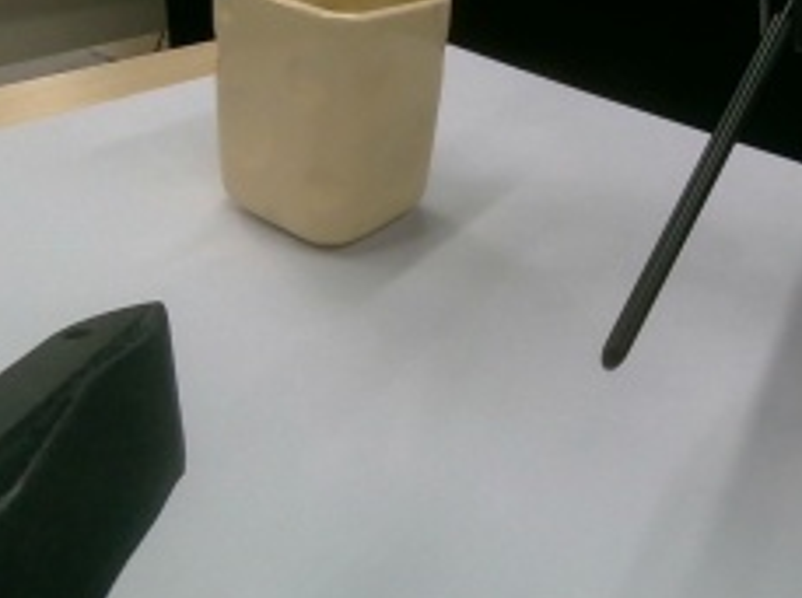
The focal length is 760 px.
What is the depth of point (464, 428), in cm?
27.2
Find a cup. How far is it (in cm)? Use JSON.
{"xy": [330, 29], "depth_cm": 29.2}
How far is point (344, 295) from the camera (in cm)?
32.7
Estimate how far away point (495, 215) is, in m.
0.405
